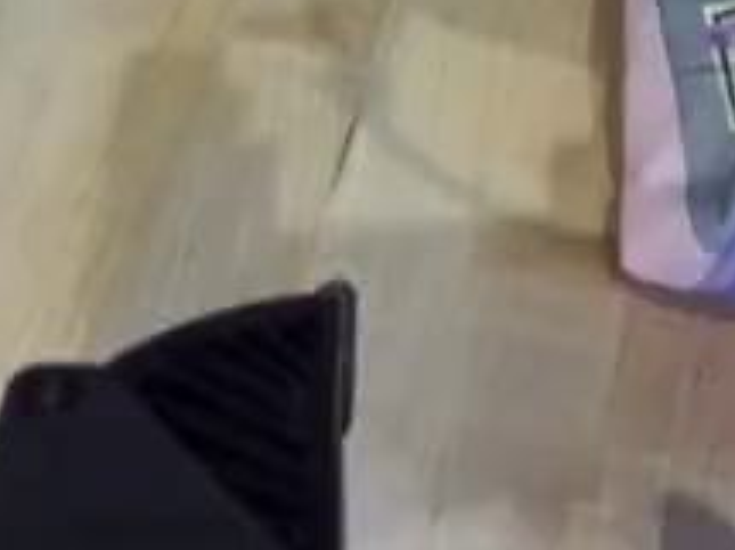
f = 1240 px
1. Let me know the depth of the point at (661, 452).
The camera is 0.338 m from the point at (661, 452).
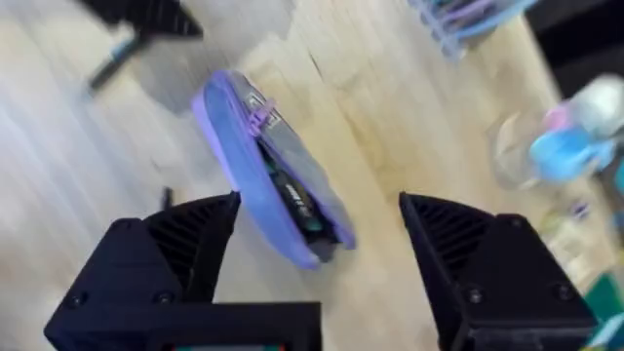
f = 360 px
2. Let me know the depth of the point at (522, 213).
The camera is 0.507 m from the point at (522, 213).
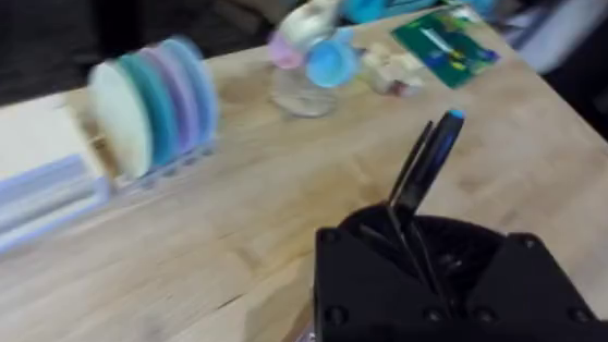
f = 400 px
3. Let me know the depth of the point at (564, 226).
The camera is 0.576 m from the point at (564, 226).
